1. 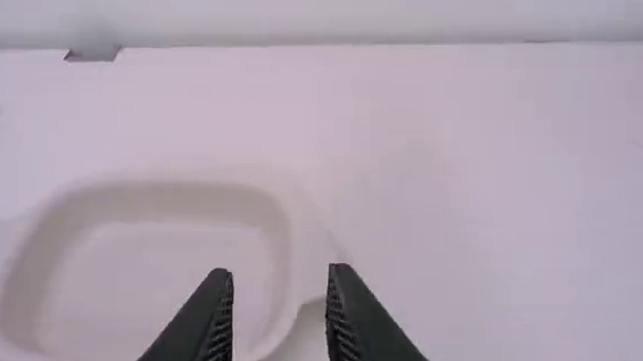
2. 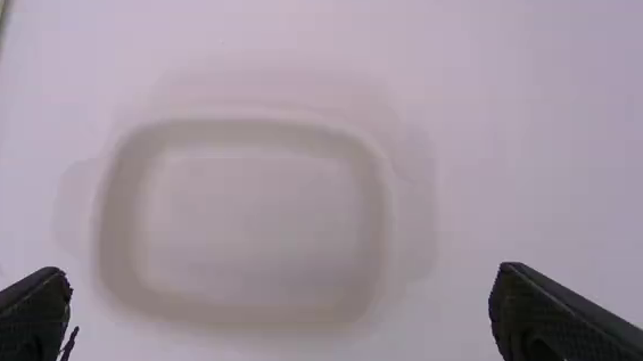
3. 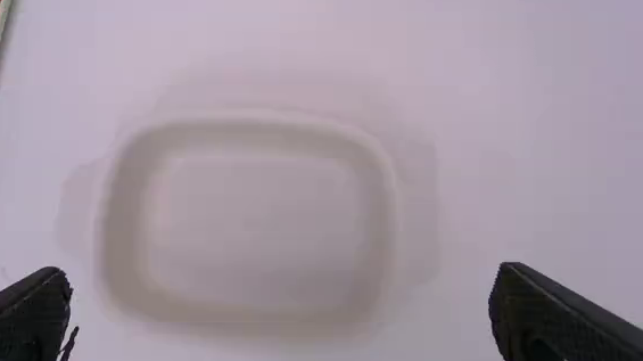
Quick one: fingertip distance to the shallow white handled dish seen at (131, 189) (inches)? 9.3 inches
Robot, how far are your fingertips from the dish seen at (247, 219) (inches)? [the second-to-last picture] 8.7 inches
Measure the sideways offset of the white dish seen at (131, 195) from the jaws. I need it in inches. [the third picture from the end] left: 4.5 inches
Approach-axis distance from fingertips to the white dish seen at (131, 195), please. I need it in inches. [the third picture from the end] 8.4 inches
